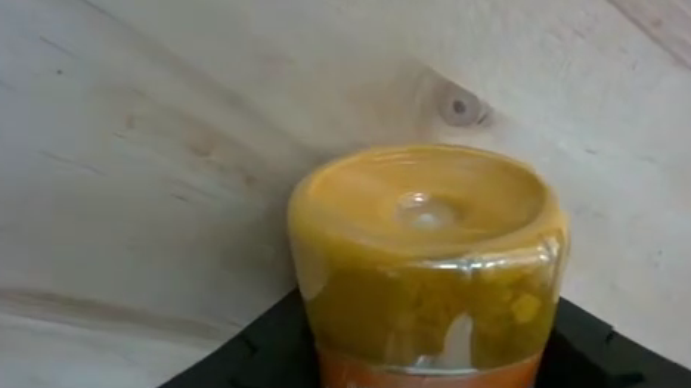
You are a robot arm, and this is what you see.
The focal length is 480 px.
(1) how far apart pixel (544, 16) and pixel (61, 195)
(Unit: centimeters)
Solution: Just about 10.1 cm.
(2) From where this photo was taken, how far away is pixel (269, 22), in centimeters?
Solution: Roughly 8.6 cm.
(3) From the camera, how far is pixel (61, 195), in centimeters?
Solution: Depth: 8.9 cm.
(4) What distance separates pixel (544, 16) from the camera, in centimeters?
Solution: Looks like 9.9 cm.
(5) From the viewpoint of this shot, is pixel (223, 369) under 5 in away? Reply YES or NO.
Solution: YES.
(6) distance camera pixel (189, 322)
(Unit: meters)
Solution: Around 0.107 m.
